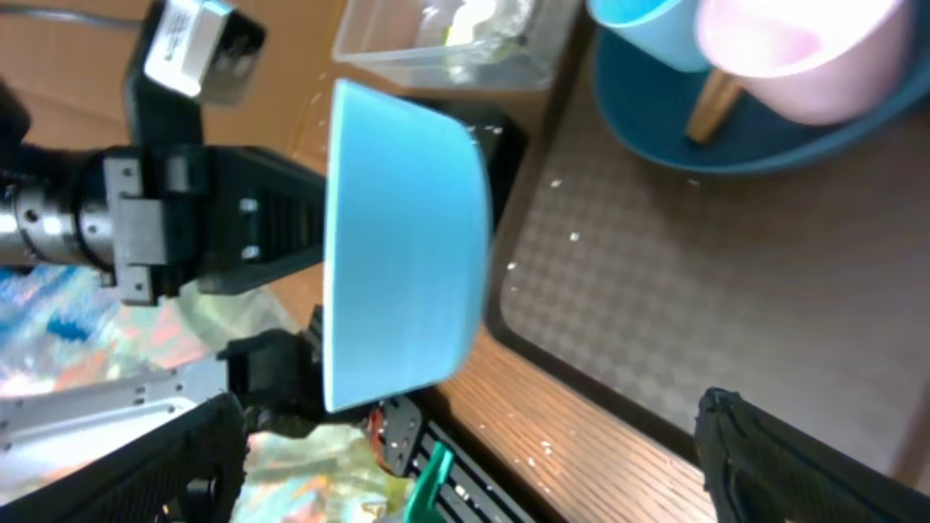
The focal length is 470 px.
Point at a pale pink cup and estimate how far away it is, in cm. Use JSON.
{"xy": [847, 55], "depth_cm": 19.1}
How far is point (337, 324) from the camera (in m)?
0.13
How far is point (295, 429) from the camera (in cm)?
42.5
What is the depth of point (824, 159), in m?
0.26
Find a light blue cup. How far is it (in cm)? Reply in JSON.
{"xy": [409, 193], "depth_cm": 13.6}
